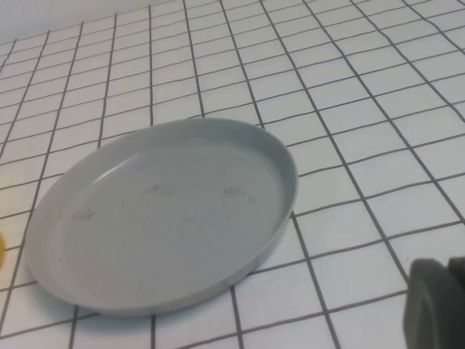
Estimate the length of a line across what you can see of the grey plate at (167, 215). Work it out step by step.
Real size ≈ 18.8 cm
Edges: (33, 274), (293, 162)
Size in the image = √((293 − 33)² + (274 − 162)²) = 283 px
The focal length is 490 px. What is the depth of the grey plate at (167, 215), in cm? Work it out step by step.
Depth = focal length × real size ÷ size in the image = 490 × 18.8 ÷ 283 = 32.6 cm
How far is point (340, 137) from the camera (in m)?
0.39
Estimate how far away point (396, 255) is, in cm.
29.4
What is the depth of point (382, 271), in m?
0.29
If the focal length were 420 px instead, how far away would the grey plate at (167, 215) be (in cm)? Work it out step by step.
Depth = focal length × real size ÷ size in the image = 420 × 18.8 ÷ 283 = 27.9 cm
